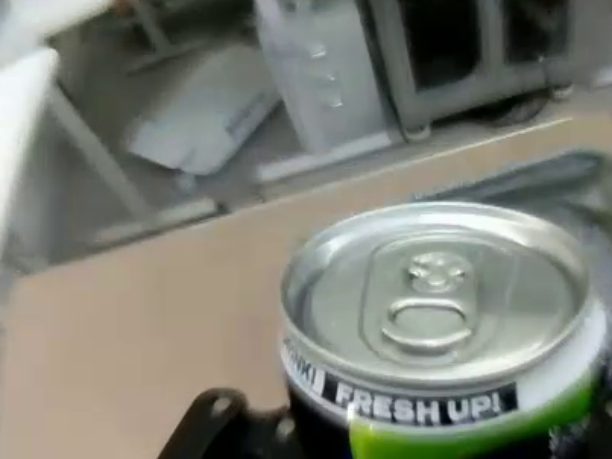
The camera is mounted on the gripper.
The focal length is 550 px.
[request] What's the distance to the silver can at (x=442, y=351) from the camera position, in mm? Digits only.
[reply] 88
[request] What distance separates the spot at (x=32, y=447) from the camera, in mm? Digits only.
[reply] 389
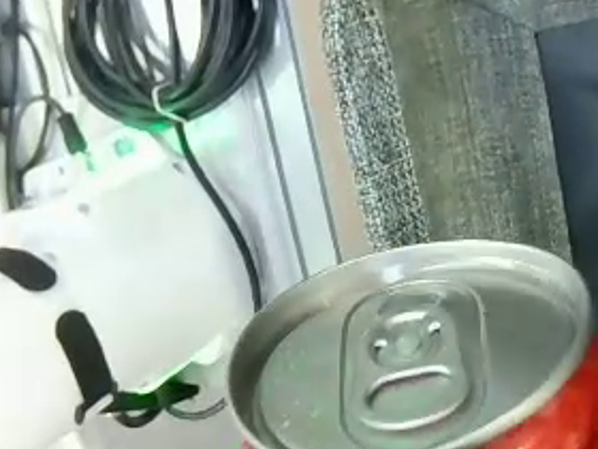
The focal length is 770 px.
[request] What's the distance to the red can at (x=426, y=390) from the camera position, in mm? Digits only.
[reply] 109
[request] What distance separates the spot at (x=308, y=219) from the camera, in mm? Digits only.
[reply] 498
